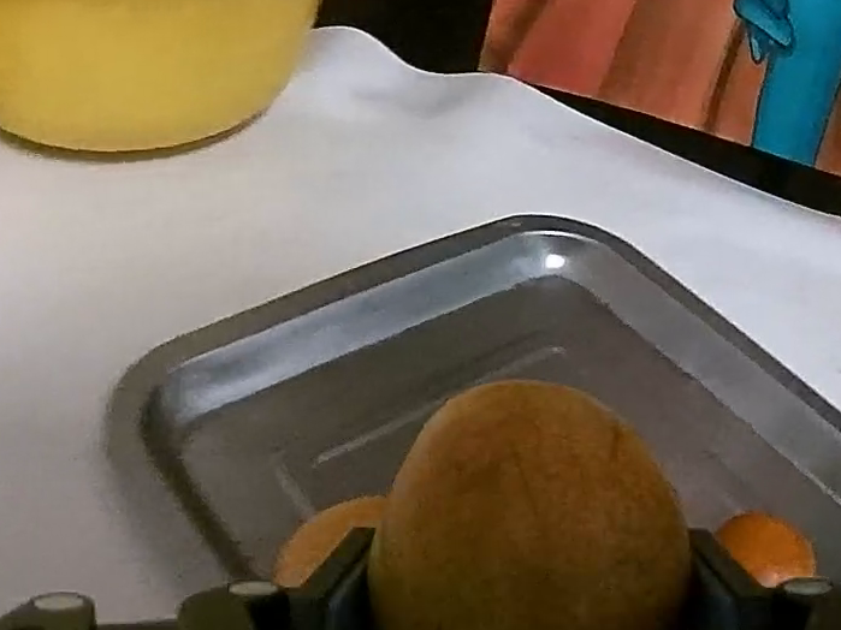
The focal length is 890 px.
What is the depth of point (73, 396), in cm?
24.9
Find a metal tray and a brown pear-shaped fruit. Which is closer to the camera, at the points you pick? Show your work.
Metal tray: pixel (277, 412), depth ~ 26.4 cm
Brown pear-shaped fruit: pixel (531, 548), depth ~ 11.5 cm
Comparison: 11.5 < 26.4
Closer: brown pear-shaped fruit
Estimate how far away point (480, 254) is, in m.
0.323
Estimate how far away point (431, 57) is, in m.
0.732
